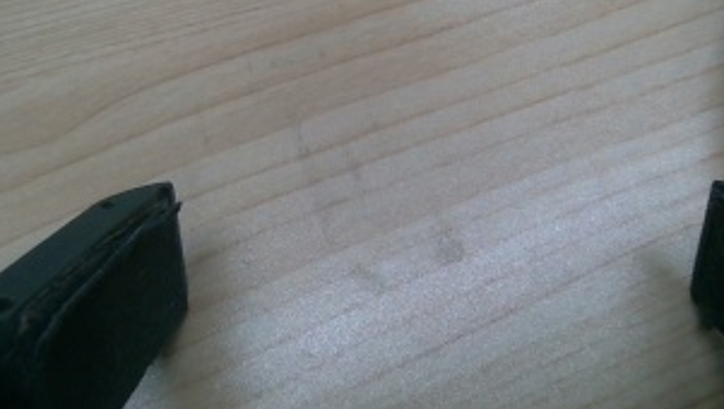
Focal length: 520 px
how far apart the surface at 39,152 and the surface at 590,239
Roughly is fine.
around 0.12 meters
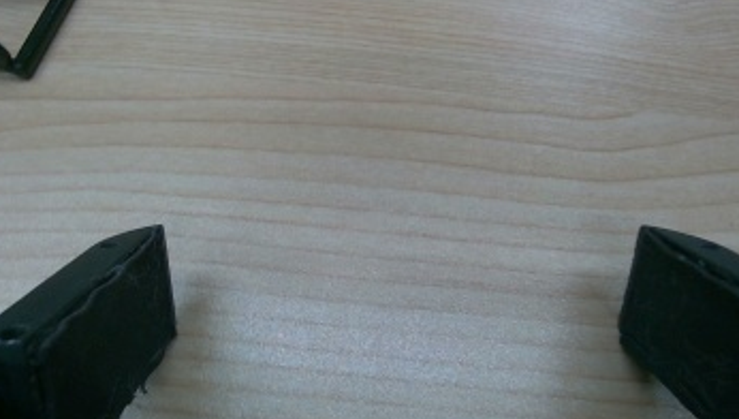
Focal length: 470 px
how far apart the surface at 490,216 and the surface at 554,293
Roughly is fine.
around 0.02 meters
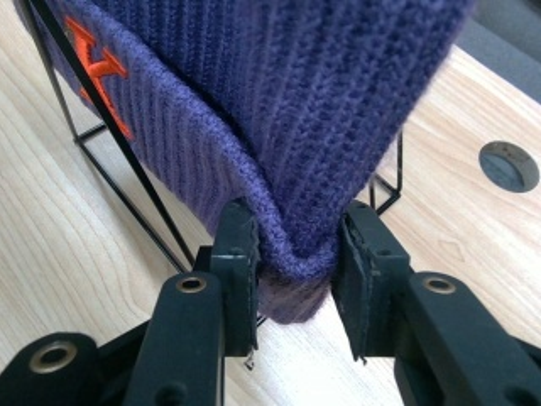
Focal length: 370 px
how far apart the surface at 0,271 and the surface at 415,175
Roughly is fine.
around 0.30 meters
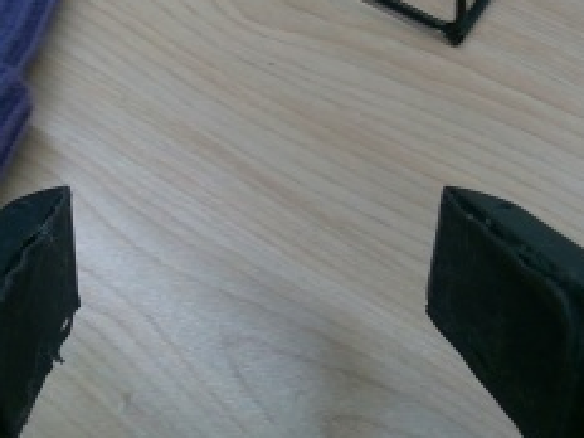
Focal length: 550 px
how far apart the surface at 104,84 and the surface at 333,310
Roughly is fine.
around 0.09 meters
